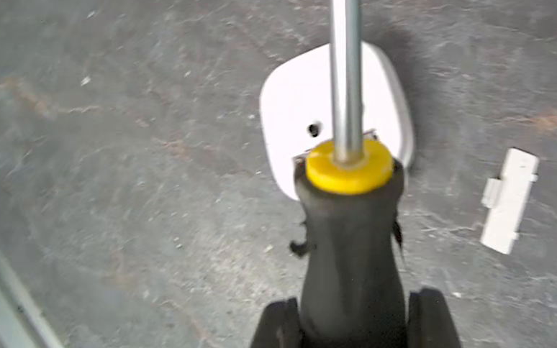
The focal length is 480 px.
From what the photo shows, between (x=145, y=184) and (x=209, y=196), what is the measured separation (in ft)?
0.20

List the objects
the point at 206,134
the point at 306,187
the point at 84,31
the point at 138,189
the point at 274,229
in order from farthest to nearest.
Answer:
the point at 84,31
the point at 138,189
the point at 206,134
the point at 274,229
the point at 306,187

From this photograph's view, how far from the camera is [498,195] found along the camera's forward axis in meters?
0.29

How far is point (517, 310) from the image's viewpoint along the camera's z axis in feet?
0.96

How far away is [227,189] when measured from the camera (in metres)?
0.38

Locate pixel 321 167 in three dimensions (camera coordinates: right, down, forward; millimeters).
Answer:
(7, -1, 81)

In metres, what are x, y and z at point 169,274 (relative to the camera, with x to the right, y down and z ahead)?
(-0.078, 0.065, 0.400)

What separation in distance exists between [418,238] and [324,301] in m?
0.25

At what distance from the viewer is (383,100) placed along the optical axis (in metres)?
0.29

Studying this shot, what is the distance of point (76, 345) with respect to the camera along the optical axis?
1.426 feet

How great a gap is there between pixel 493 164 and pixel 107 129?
0.32 meters

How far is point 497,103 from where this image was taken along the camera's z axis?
11.68 inches

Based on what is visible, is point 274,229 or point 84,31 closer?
point 274,229

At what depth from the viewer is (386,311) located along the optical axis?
3.26 inches

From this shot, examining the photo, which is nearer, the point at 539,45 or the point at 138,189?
the point at 539,45

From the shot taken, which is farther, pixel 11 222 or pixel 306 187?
pixel 11 222

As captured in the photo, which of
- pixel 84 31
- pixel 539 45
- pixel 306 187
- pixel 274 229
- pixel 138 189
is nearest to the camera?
pixel 306 187

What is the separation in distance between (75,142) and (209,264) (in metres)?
0.17

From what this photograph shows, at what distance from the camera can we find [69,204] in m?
0.45

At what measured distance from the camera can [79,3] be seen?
1.531 ft

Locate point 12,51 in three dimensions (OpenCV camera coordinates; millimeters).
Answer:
(-256, -116, 500)

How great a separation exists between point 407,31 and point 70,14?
325 mm

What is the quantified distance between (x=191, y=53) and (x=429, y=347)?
1.186 ft
